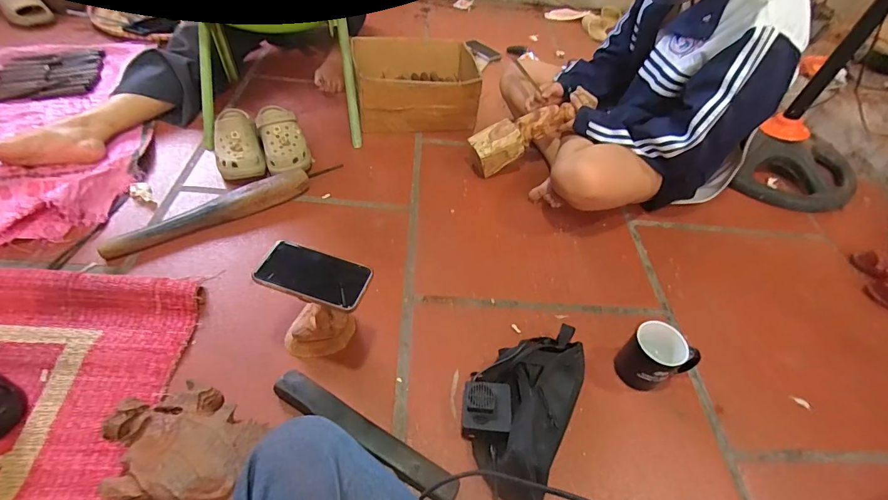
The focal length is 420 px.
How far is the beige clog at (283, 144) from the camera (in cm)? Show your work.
Edge pixels: (273, 105), (291, 170)
Physical size ≈ 15.9 cm
Apparent size = sqrt((291 - 273)^2 + (170 - 105)^2) = 67 px
Distance = focal length * physical size / apparent size = 420 * 15.9 / 67 = 99.7 cm
